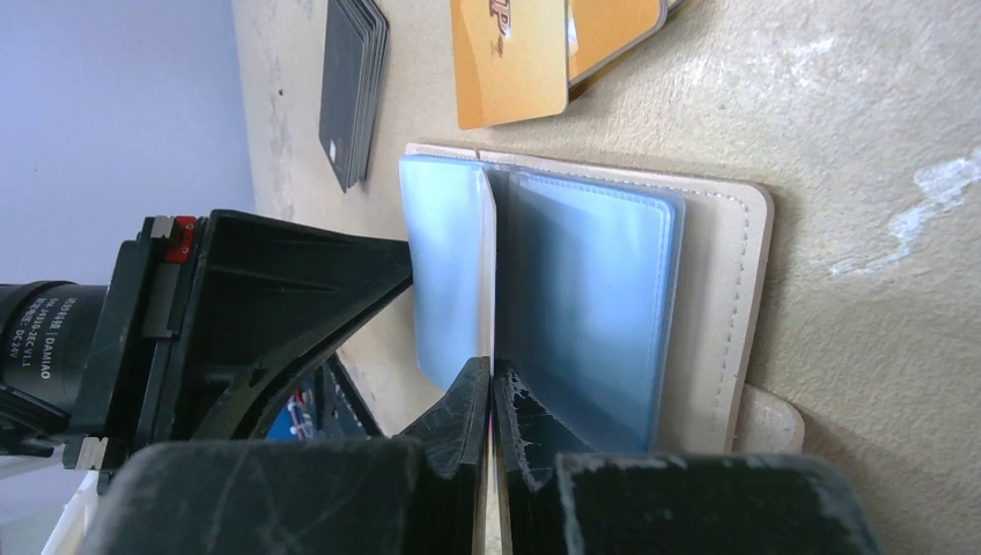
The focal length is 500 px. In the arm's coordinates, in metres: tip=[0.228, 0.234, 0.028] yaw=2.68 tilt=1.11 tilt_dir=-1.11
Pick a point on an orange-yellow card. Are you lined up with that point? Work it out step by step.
Orange-yellow card: pixel (509, 31)
Where the gripper would land if lowered straight down: (551, 358)
Offset right in the image ~ -0.004 m
Offset up in the image ~ 0.094 m
Image right, in the arm's axes = (cos(yaw), sin(yaw)) = (cos(2.68), sin(2.68)) = (-0.895, 0.445)
Image up, in the arm's axes = (-sin(yaw), cos(yaw)) = (-0.445, -0.895)
Move = offset right * image right + offset up * image up = -0.004 * (-0.895, 0.445) + 0.094 * (-0.445, -0.895) = (-0.038, -0.086) m
New position = tip + move = (0.228, 0.234) + (-0.038, -0.086) = (0.190, 0.148) m
Distance to move = sqrt((-0.038)**2 + (-0.086)**2) = 0.094 m
Lined up (within 0.02 m)? 0.094 >= 0.02, so no
